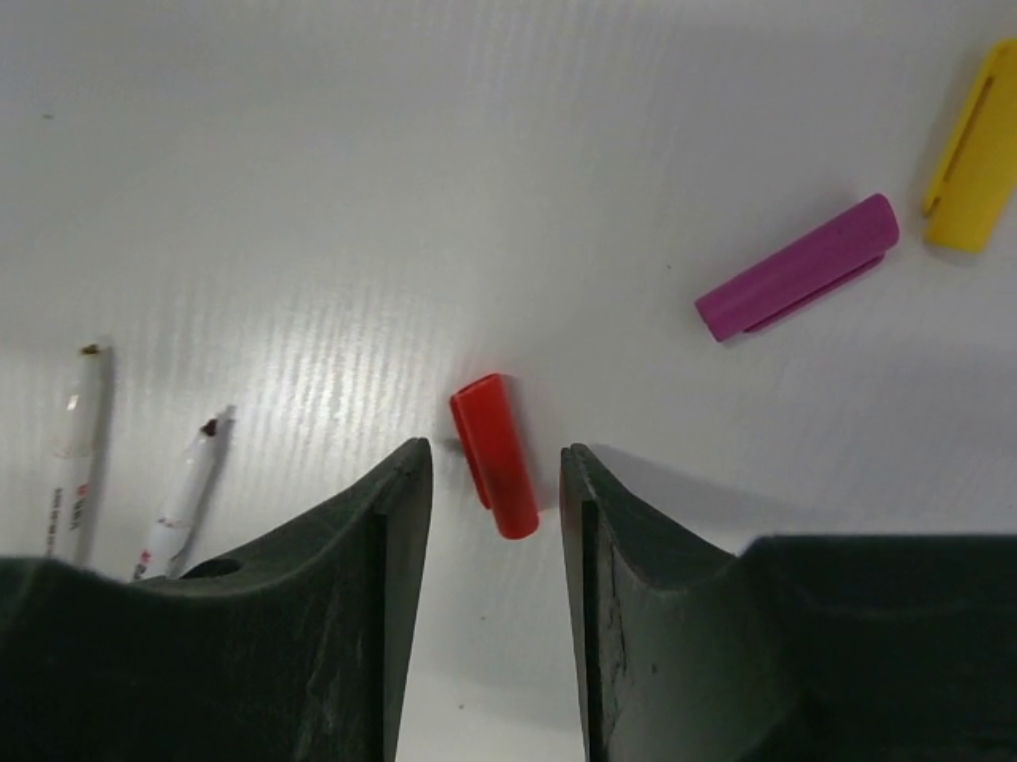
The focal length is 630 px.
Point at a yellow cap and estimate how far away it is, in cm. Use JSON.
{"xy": [971, 148], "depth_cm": 12.1}
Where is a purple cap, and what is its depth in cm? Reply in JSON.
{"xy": [795, 267], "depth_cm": 12.9}
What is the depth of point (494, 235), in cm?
13.9
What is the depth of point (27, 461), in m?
0.17
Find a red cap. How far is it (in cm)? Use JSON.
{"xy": [494, 456], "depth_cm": 15.0}
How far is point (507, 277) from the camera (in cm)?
14.2
